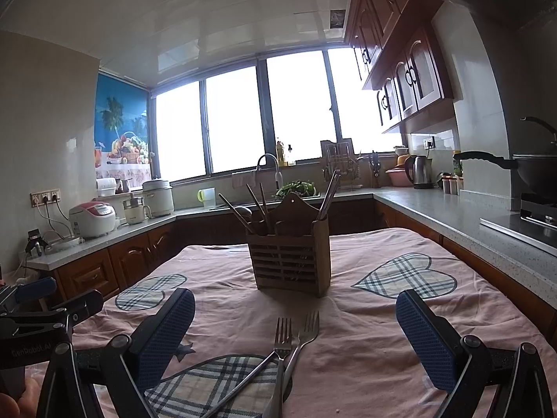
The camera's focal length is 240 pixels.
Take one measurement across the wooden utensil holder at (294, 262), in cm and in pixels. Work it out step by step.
True size: about 15.5 cm
Opposite edges: (253, 271), (330, 256)
Size in the image = sqrt((330 - 253)^2 + (271 - 256)^2) = 78 px
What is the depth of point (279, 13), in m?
1.36
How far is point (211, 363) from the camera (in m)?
0.26
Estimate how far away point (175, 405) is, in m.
0.18
